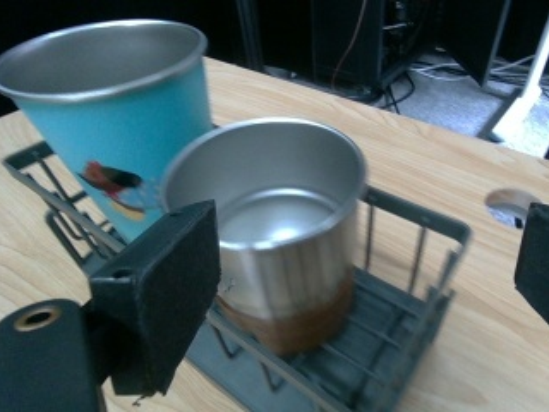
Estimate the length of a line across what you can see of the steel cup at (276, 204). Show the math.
Physical span ≈ 10.9 cm
Endpoints: (230, 125), (344, 320)
Span in the image = √((344 - 230)² + (320 - 125)²) = 226 px
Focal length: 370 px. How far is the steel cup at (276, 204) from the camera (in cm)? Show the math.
Depth = focal length × physical span / span in the image = 370 × 10.9 / 226 = 17.8 cm
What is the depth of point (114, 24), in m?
0.188
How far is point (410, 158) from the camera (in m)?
0.365
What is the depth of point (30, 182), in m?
0.191
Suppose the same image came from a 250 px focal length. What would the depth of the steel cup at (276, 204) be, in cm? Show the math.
Depth = focal length × physical span / span in the image = 250 × 10.9 / 226 = 12.1 cm
